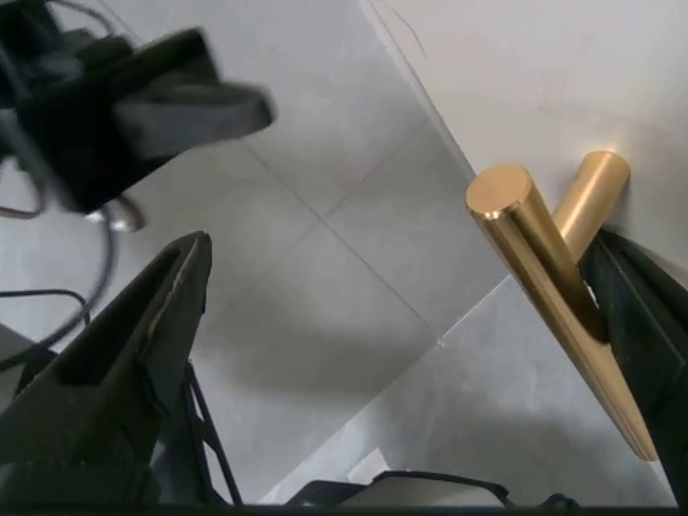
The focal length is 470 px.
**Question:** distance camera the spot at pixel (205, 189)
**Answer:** 57.1 centimetres

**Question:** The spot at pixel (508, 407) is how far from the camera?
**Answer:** 75.4 centimetres

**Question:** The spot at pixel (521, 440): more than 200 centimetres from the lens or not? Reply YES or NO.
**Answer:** NO

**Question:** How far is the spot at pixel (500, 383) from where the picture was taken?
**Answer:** 78.0 centimetres

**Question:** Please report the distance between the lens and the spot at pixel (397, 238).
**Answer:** 72.8 centimetres

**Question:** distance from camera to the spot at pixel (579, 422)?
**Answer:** 68.0 centimetres

